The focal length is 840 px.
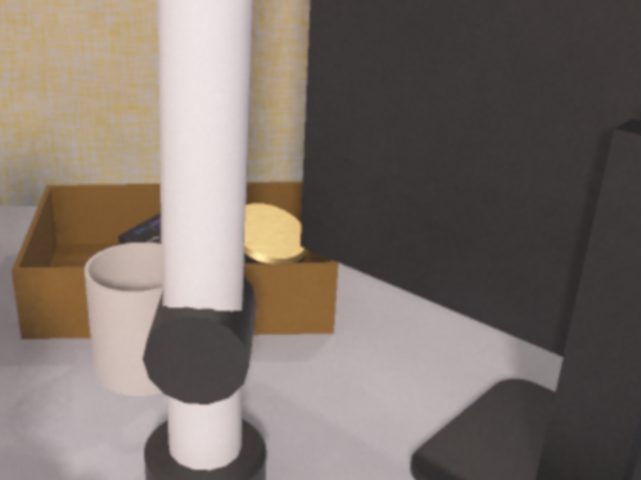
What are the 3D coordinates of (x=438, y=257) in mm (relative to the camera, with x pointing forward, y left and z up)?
(654, -89, -14)

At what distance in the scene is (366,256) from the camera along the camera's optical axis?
70.0 cm

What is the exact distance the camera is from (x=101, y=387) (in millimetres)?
713

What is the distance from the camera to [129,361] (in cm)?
69.0

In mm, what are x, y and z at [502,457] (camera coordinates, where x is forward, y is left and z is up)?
(652, -137, -165)

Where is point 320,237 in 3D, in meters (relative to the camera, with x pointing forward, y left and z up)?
(0.727, 0.000, 0.002)

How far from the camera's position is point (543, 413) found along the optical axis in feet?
2.31

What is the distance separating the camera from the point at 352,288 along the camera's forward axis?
0.89 metres

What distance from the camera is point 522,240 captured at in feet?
1.98

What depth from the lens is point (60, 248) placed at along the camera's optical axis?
0.93 m

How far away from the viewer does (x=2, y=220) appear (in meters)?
1.00

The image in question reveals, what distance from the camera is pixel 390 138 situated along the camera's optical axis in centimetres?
64.6
